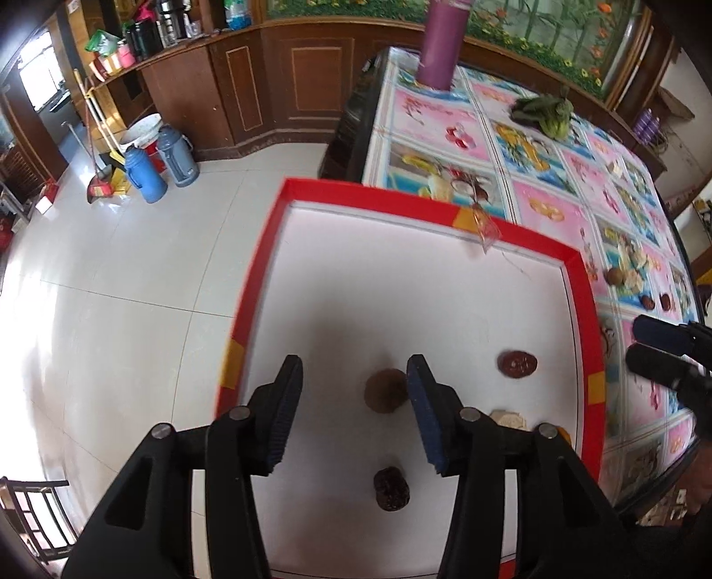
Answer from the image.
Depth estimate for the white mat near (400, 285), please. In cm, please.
17.9

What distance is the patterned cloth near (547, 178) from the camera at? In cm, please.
26.8

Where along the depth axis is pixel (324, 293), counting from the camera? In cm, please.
17.0

